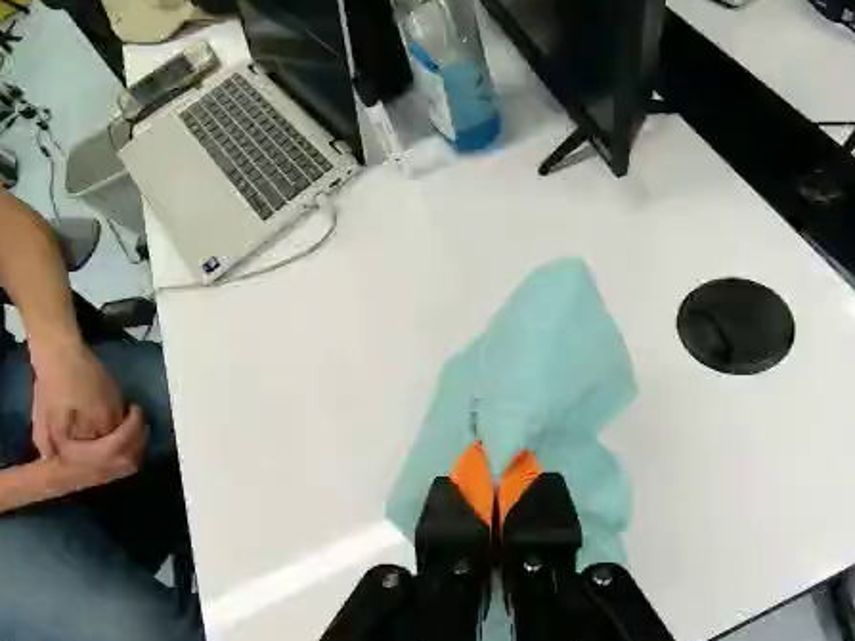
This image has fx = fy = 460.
the white desk at 312,345 depth estimate = 17.8 inches
which nearer the monitor at 580,2 vs the bottle at 460,96 = the monitor
farther item, the round black cover at 737,328 vs the laptop at 247,142 = the laptop
